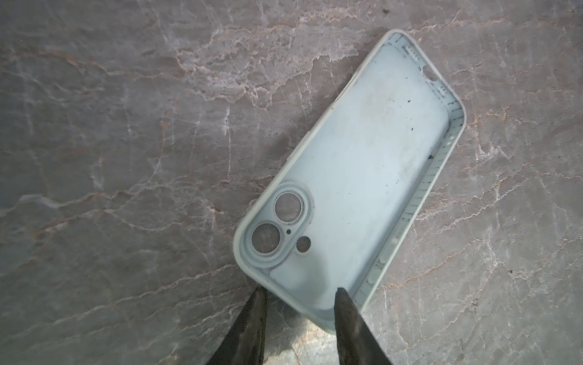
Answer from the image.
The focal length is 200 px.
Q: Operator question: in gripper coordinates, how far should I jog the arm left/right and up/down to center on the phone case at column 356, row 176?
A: 34 mm to the right, then 37 mm up
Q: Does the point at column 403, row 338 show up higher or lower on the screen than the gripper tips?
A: lower
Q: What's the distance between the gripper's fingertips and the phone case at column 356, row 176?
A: 66 mm
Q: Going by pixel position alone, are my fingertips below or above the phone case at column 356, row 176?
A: below
